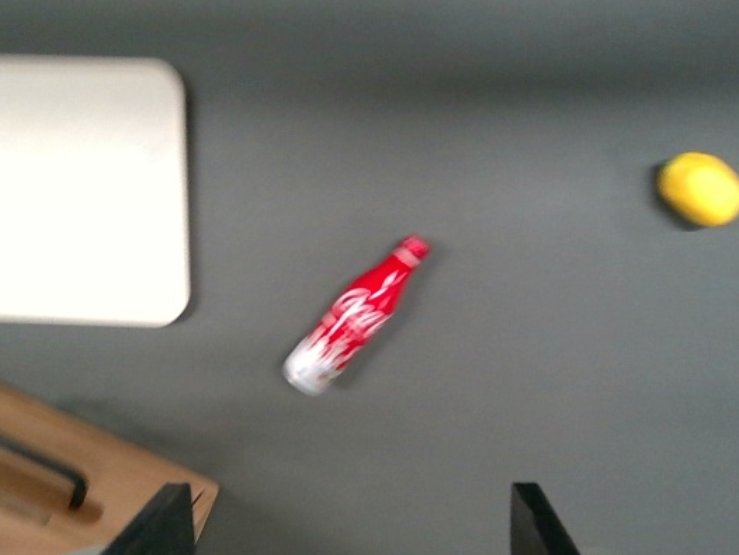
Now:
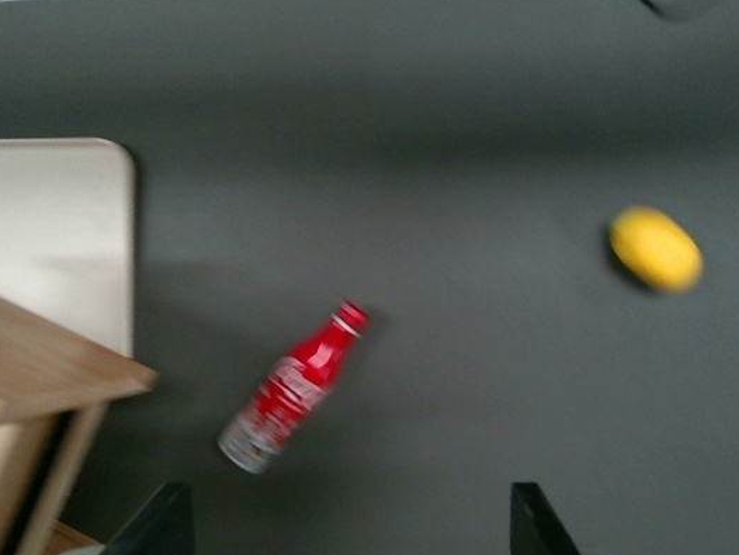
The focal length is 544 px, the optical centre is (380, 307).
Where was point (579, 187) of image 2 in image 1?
[634, 125]
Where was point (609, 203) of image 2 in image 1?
[659, 139]
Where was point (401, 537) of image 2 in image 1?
[449, 451]
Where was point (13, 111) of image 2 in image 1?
[50, 25]
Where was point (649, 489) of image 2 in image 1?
[674, 406]
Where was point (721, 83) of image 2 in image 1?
out of view
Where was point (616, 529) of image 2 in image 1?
[642, 441]
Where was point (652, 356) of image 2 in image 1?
[687, 287]
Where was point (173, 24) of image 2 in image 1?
out of view
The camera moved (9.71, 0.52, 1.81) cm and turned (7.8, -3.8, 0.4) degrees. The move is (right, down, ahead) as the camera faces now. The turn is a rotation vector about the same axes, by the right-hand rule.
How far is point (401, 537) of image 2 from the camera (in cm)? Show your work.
In image 1: (449, 451)
Lens distortion: small
Without the rotation = (449, 451) rotated by (-7.8, 3.8, -0.4) degrees = (492, 535)
Disparity in x = 492 - 401 = 91 px
Pixels from centre = 492 - 380 = 112 px
Depth = (focal length * move right - pixels from centre * move ahead) / disparity = (544 * 9.71 - 112 * 1.81) / 91 = (5282.24 - 202.72) / 91 = 5079.52 / 91 = 55.8 cm
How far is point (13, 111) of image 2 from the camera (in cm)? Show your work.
In image 1: (50, 25)
Lens distortion: small
Without the rotation = (50, 25) rotated by (-7.8, 3.8, -0.4) degrees = (113, 123)
Disparity in x = 113 - 13 = 100 px
Pixels from centre = 113 - 380 = -267 px
Depth = (focal length * move right - pixels from centre * move ahead) / disparity = (544 * 9.71 - (-267) * 1.81) / 100 = (5282.24 - (-483.27)) / 100 = 5765.51 / 100 = 57.7 cm
